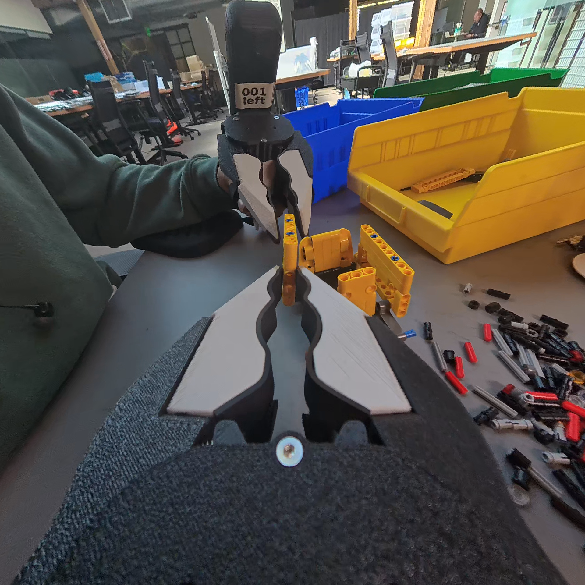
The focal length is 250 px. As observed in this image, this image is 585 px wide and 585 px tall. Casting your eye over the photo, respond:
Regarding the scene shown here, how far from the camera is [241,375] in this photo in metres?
0.072

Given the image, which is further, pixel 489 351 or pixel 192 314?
pixel 192 314

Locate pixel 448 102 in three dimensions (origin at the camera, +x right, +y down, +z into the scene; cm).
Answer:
(29.0, -35.3, 45.6)

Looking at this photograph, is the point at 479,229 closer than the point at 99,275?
Yes

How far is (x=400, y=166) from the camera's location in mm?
378

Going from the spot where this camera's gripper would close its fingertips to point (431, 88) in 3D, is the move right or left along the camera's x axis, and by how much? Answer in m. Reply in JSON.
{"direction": "right", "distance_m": 0.340}

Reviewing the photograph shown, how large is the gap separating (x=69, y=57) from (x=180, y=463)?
8064 millimetres

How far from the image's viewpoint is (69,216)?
0.326m

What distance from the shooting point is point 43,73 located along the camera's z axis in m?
4.423

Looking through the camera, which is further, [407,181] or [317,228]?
[407,181]

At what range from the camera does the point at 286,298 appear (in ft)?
0.493

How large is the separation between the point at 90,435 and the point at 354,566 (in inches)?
8.74

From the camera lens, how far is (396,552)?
0.039 metres

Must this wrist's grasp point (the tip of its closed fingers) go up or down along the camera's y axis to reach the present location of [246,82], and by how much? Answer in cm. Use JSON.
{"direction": "up", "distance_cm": 18.3}

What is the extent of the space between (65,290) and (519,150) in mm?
632

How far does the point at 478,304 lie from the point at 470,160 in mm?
326

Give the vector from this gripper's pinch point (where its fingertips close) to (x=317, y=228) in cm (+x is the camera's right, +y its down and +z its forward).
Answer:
(3.6, -7.8, 20.3)

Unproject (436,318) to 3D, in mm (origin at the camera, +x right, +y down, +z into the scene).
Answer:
(125, 22, 214)

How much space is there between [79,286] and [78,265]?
0.99 inches

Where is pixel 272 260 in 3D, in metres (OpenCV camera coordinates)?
(-0.026, -0.040, 0.312)

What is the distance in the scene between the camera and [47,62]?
4.529 meters

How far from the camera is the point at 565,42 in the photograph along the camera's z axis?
3.391 meters

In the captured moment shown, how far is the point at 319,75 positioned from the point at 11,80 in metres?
5.206

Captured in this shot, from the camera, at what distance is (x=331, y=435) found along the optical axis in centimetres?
15.8

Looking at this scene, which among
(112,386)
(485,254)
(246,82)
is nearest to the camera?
(112,386)

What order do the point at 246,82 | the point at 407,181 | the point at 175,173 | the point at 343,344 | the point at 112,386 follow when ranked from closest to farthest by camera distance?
1. the point at 343,344
2. the point at 112,386
3. the point at 246,82
4. the point at 175,173
5. the point at 407,181

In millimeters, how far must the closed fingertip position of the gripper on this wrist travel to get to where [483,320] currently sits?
172
